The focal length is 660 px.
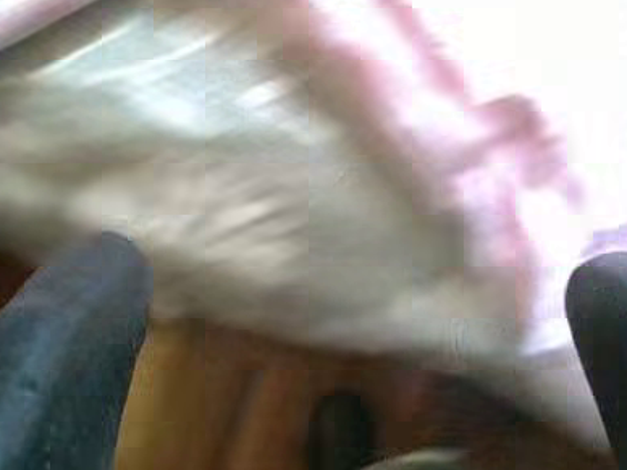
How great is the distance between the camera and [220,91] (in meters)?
0.248

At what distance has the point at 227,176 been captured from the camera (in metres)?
0.269

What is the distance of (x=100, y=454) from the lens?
0.250ft

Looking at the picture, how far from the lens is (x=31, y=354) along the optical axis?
0.211 feet

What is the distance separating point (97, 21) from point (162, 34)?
0.078 ft

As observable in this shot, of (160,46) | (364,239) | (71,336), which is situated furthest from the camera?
(364,239)

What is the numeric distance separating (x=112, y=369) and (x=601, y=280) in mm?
68

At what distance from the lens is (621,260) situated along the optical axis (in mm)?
94

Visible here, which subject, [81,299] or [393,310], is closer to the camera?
[81,299]

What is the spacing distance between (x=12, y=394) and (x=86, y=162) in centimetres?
22.7

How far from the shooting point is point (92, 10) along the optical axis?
237 mm

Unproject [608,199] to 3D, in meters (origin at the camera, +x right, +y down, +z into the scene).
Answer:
(0.108, -0.013, 0.236)

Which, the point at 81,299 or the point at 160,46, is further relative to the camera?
the point at 160,46

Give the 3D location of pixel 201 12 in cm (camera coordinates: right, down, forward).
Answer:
(-4.2, -8.3, 23.9)

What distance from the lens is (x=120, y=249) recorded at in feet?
0.307

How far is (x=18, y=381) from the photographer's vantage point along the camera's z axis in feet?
0.200

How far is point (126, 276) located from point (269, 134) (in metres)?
0.172

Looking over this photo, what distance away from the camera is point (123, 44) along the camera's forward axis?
0.796 ft

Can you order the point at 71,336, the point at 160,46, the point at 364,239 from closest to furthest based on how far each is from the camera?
1. the point at 71,336
2. the point at 160,46
3. the point at 364,239

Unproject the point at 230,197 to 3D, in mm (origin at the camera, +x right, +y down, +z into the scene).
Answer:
(-36, -16, 275)

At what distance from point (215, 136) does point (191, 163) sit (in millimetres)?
19

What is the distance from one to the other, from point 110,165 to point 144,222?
1.19 inches

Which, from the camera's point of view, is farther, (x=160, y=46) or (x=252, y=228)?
(x=252, y=228)
